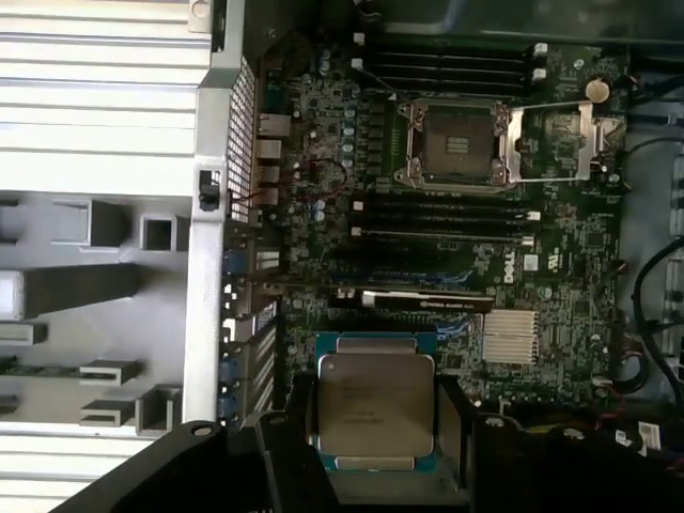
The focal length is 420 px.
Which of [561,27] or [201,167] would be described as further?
[561,27]

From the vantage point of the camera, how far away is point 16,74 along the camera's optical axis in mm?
377

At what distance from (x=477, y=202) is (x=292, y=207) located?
15.4 centimetres

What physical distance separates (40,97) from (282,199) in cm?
24.4

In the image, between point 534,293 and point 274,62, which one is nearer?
point 274,62

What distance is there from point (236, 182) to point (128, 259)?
6.25 inches

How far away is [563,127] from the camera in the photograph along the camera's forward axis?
355mm

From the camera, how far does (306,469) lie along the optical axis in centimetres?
8.7

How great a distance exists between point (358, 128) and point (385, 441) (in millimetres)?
266

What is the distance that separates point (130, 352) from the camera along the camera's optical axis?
0.375 meters

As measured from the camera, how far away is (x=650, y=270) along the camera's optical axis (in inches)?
14.74

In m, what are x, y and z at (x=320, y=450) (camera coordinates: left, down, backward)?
(0.009, 0.070, -0.157)

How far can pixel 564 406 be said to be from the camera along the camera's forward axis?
35.8 centimetres

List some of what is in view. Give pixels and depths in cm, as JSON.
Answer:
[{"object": "board", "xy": [321, 191], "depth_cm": 35.5}, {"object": "metal frame lid", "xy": [556, 138], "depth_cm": 35.5}, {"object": "cpu", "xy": [376, 412], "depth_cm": 15.6}]

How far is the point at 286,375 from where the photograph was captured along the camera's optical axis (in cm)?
35.9

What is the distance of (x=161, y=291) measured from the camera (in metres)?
0.374

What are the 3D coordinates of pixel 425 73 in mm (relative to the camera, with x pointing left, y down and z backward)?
(-69, -158, -352)
